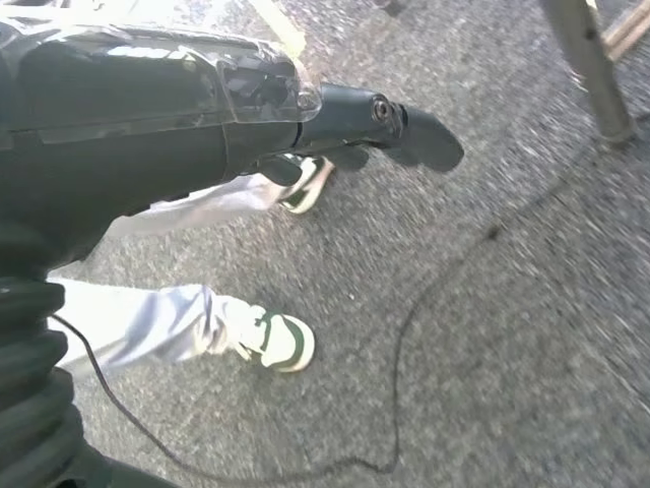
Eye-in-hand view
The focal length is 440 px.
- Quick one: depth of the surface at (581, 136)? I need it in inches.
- 9.2 inches
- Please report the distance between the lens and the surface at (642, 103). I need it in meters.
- 0.216 meters
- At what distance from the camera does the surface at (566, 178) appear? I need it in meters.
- 0.235 meters
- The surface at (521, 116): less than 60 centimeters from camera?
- Yep
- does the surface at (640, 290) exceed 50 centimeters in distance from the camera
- Nope
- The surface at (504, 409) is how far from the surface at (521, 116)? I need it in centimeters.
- 17.4 centimeters
